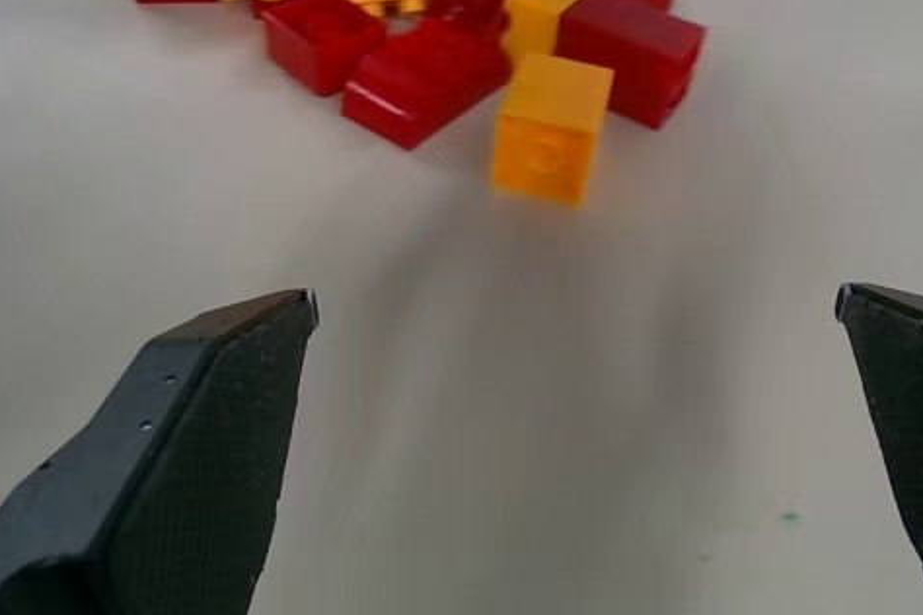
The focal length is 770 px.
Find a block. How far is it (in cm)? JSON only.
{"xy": [550, 117], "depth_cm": 22.8}
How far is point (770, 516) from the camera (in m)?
0.171
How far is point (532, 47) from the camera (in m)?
0.280
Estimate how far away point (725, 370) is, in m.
0.202
